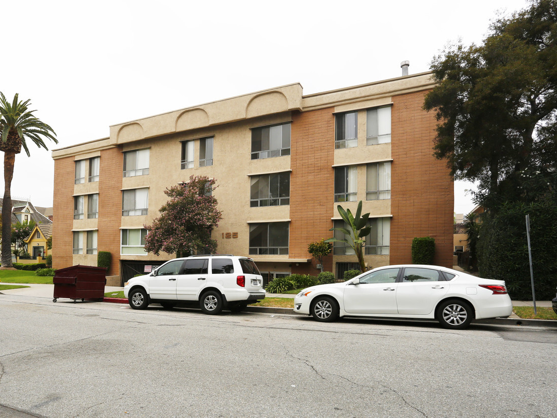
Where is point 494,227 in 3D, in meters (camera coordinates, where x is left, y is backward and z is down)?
(-7.95, -15.28, 0.67)

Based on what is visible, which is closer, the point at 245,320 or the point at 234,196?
the point at 245,320

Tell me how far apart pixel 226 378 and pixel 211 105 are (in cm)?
2145

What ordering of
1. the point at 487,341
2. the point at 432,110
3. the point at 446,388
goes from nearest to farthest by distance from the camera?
the point at 446,388 → the point at 487,341 → the point at 432,110

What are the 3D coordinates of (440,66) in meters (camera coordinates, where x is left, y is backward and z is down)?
(-6.29, -16.14, -5.53)

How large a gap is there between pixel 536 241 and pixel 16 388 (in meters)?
14.9

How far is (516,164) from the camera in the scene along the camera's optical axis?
16.0 metres

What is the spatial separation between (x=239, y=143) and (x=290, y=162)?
3629 millimetres

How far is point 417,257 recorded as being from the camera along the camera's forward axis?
18215mm

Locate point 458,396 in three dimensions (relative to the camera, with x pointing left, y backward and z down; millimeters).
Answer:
(-1996, -4602, 2068)

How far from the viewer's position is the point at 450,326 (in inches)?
370

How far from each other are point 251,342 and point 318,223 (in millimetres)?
13775

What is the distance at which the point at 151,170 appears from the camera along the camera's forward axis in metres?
27.5

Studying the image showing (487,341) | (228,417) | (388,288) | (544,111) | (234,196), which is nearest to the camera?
(228,417)

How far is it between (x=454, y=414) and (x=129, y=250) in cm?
2660

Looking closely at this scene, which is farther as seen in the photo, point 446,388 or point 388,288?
point 388,288

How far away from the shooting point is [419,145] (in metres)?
19.4

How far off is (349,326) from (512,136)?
35.0 ft

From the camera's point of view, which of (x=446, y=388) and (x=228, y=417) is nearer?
(x=228, y=417)

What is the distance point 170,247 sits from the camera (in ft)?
67.3

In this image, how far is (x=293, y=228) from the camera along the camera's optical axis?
2177 cm

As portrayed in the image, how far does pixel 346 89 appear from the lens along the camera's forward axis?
21162 millimetres

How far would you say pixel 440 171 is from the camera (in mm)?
18920
